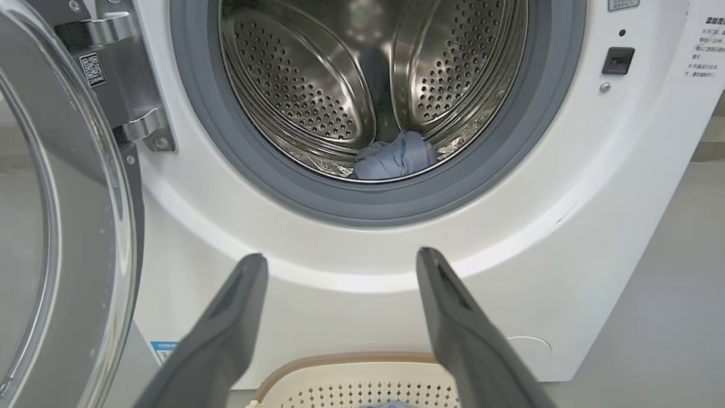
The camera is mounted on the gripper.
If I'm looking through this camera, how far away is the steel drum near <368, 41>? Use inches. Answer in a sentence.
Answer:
The estimated depth of the steel drum near <368, 41> from the camera is 25.8 inches.
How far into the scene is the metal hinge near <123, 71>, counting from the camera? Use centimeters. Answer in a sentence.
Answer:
The distance between the lens and the metal hinge near <123, 71> is 29.0 centimeters.
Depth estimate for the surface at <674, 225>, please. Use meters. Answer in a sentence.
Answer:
The surface at <674, 225> appears at a camera distance of 0.876 meters.
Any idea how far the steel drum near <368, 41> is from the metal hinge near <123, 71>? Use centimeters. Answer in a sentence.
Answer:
The actual distance between the steel drum near <368, 41> and the metal hinge near <123, 71> is close to 45.3 centimeters.
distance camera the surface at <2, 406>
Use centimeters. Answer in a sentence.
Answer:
From the viewpoint of this photo, the surface at <2, 406> is 20.6 centimeters away.
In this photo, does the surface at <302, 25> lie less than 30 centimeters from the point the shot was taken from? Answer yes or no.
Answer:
No.
